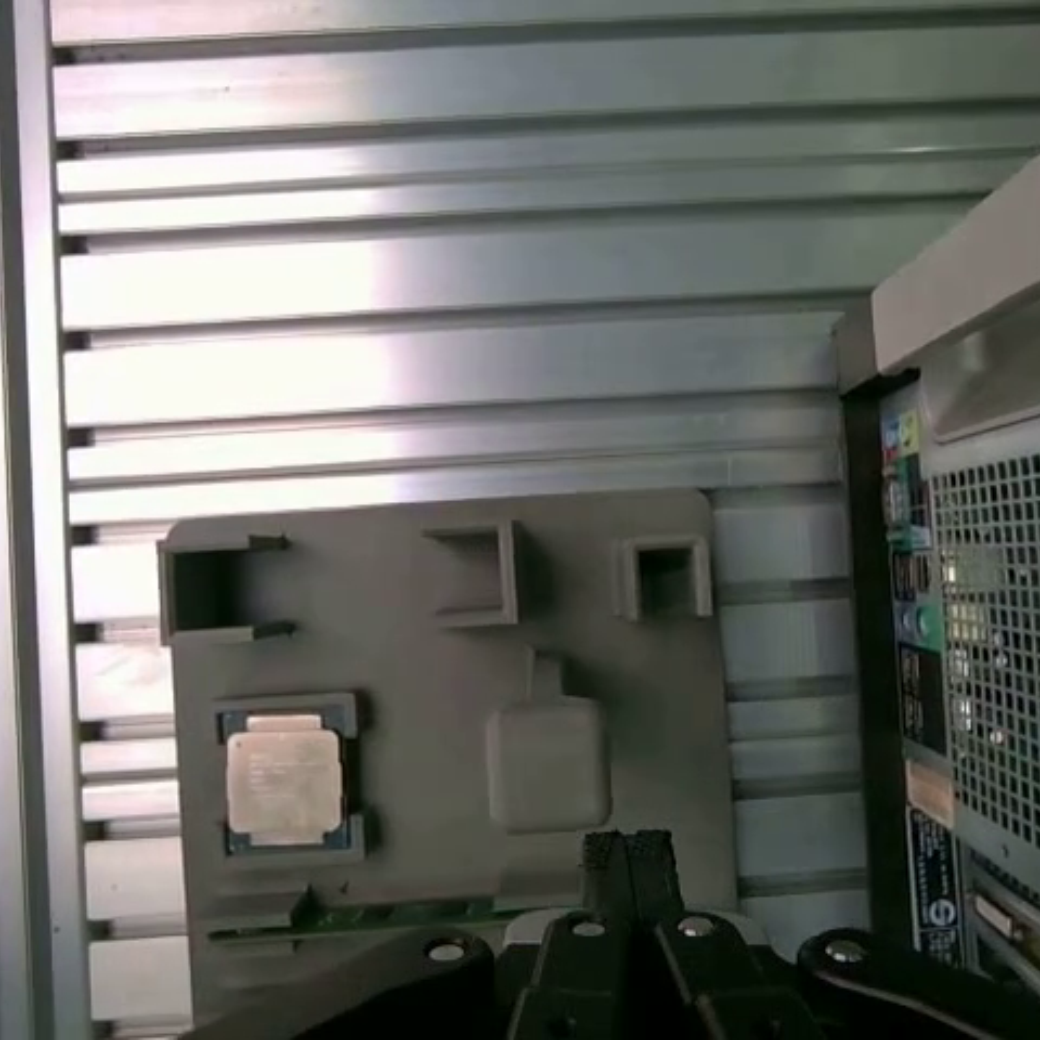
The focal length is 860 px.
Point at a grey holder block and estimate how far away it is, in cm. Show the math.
Position in the image: (659, 573)
Endpoints: (613, 581), (709, 575)
Span in pixels = sqrt((709 - 613)^2 + (581 - 575)^2) = 96 px
Real span ≈ 3.4 cm
Depth = focal length * real span / span in pixels = 860 * 3.4 / 96 = 30.5 cm
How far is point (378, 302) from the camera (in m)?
0.351
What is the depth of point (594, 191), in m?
0.354
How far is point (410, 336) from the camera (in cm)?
35.1
